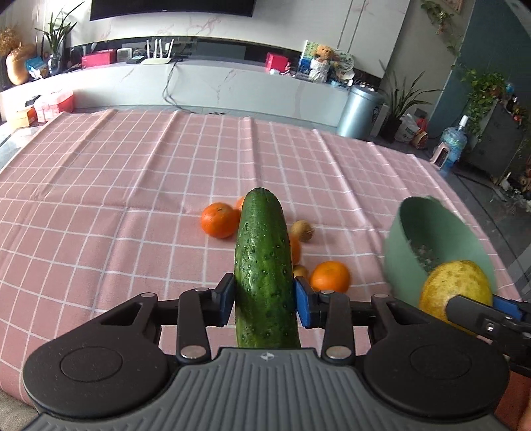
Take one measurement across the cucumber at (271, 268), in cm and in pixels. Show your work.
Actual span ≈ 3.4 cm
Edges: (234, 272), (292, 266)
Span in the image = √((292 - 234)² + (272 - 266)²) = 58 px
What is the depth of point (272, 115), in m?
1.67
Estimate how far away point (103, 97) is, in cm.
132.2
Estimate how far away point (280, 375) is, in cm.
5.2
